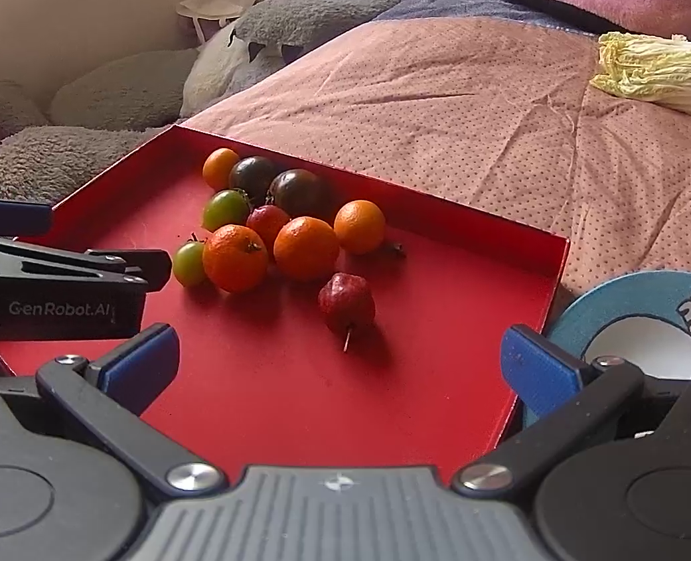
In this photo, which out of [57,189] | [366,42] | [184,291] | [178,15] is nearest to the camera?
[184,291]

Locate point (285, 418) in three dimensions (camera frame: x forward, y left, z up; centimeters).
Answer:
(24.9, 3.0, -7.2)

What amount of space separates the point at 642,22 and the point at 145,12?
1.210m

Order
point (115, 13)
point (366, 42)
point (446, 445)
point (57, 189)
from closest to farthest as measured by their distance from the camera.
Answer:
point (446, 445) < point (366, 42) < point (57, 189) < point (115, 13)

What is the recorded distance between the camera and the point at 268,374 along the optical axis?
0.268 meters

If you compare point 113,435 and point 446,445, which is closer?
point 113,435

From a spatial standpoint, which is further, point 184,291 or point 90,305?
point 184,291

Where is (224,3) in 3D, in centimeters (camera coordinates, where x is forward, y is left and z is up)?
(116.8, 33.2, 74.2)

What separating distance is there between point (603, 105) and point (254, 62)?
683 millimetres

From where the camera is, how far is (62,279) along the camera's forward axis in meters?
0.127

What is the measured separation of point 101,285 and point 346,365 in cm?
15.5

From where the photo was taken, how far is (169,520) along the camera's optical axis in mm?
50

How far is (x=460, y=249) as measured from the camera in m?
0.316

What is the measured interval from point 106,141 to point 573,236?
82.2cm

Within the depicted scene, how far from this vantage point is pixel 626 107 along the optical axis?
404mm

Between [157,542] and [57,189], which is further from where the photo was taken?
[57,189]

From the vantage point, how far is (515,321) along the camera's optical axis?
0.905 feet

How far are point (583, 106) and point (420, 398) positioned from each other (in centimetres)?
33.4

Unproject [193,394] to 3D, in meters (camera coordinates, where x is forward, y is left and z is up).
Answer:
(0.260, 0.083, -0.065)

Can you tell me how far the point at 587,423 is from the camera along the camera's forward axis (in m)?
0.070

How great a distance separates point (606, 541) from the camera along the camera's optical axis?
4.5 centimetres

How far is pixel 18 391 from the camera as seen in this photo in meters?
0.075

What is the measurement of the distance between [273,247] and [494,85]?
11.61 inches
